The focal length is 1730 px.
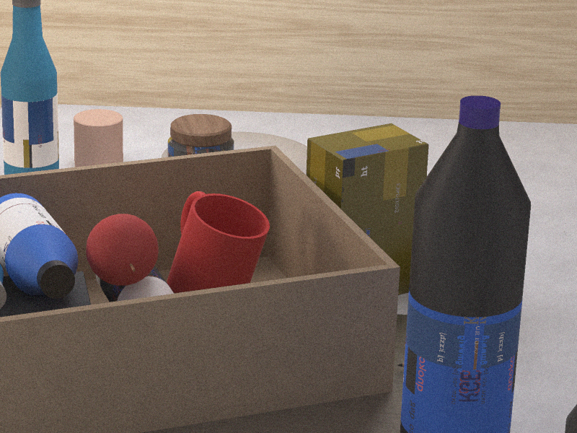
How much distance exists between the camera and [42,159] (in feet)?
6.11

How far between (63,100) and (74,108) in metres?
0.02

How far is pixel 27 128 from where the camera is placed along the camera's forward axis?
184.4 centimetres

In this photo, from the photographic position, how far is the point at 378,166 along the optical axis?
161.9cm

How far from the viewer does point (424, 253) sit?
1303 mm

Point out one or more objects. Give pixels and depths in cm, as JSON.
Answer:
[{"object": "mug", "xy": [215, 248], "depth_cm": 153.9}]

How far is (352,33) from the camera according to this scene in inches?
83.53

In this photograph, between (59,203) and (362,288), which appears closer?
(362,288)

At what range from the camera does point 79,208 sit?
1661 mm

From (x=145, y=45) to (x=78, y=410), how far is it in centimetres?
81.9

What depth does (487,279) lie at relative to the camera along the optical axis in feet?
4.24

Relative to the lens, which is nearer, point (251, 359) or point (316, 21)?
point (251, 359)

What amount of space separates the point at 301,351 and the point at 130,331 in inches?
6.11

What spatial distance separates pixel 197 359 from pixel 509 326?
0.881 ft

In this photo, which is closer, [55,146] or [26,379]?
[26,379]

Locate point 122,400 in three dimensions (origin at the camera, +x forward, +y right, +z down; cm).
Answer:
(141.6, -13.6, 15.0)

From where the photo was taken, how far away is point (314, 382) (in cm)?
147.8

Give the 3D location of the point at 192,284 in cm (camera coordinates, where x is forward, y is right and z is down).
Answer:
(156.1, -8.6, 6.2)
